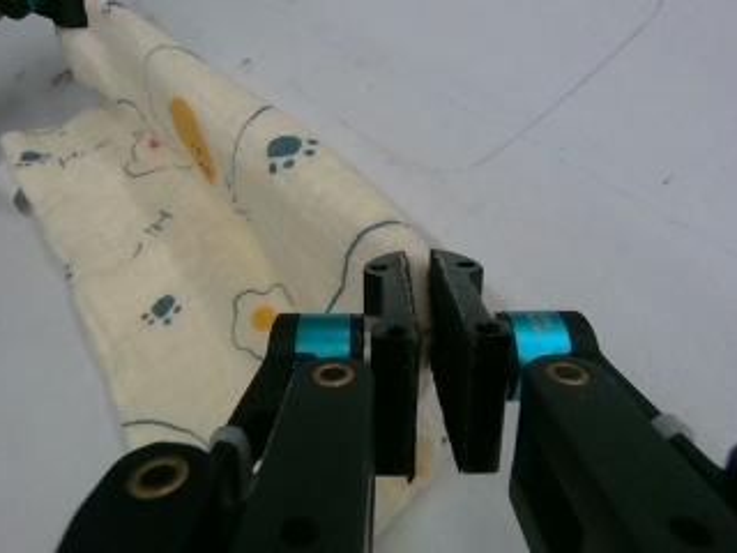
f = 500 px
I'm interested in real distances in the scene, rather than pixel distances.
Q1. How far is the point at (622, 84) away from the point at (597, 54)? Answer in a sentence.
A1. The Euclidean distance from the point at (622, 84) to the point at (597, 54) measures 2.2 centimetres.

Q2. How far is the point at (295, 397) away from the point at (224, 169)? Answer in a sentence.
A2. The Euclidean distance from the point at (295, 397) to the point at (224, 169) measures 14.4 centimetres.

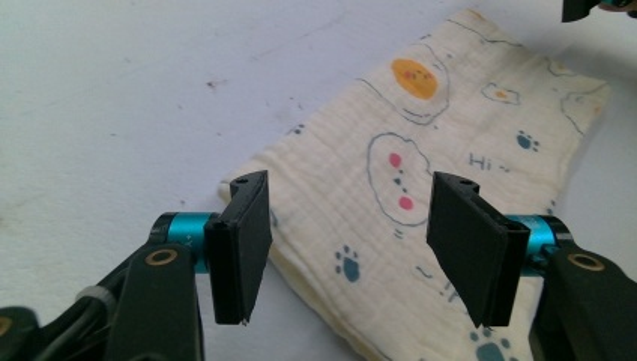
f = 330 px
Q3. How far is the point at (149, 104) away from the point at (155, 104)? Answer in a sentence.
A3. The Euclidean distance from the point at (149, 104) to the point at (155, 104) measures 0.3 centimetres.

Q4. How far is the point at (446, 199) away from the point at (134, 137)? Answer in a sentence.
A4. The Euclidean distance from the point at (446, 199) to the point at (134, 137) measures 16.2 centimetres.

